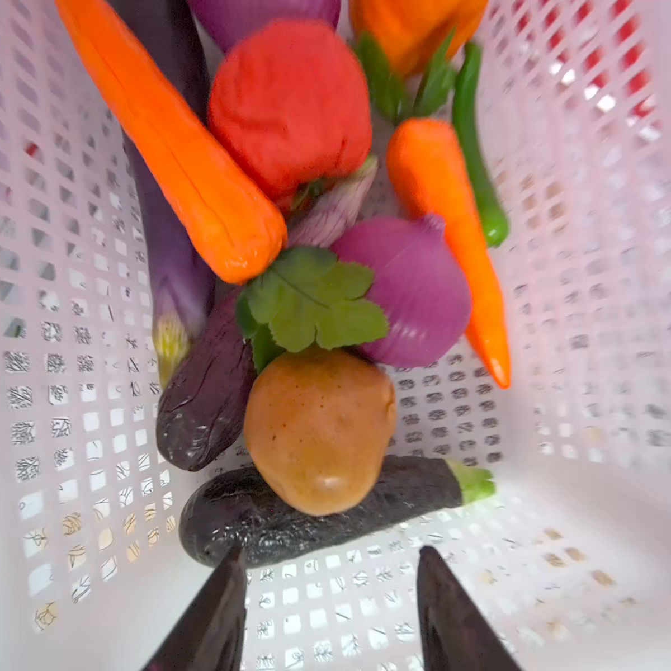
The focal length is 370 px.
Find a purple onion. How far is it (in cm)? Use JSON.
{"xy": [418, 289], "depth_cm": 15.3}
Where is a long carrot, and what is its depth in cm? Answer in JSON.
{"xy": [425, 164], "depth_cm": 18.8}
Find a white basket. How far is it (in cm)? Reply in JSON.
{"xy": [623, 560], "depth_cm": 15.1}
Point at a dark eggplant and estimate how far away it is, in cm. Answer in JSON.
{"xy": [232, 513], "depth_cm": 16.3}
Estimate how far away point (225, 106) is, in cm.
15.3
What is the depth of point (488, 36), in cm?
21.1
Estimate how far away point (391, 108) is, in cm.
19.6
